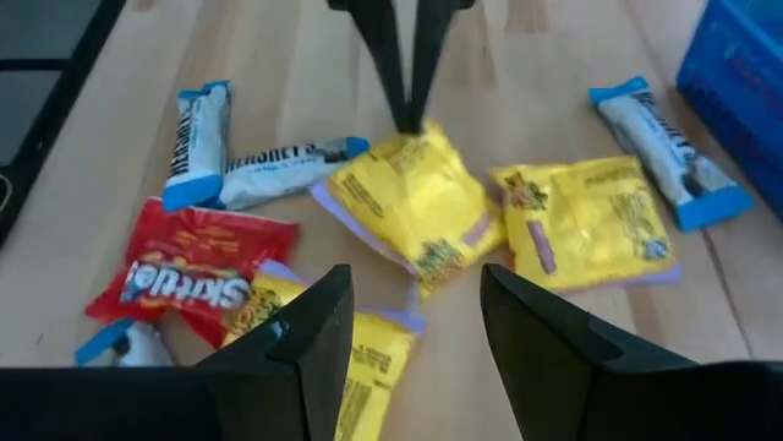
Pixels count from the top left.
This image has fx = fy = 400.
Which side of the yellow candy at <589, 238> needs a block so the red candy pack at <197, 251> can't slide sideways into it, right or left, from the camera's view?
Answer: Left
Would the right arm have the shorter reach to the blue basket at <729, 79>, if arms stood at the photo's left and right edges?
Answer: Yes
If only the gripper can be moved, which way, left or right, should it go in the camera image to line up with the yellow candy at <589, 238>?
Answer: Right
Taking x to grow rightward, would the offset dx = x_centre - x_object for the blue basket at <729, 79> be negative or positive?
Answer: Negative
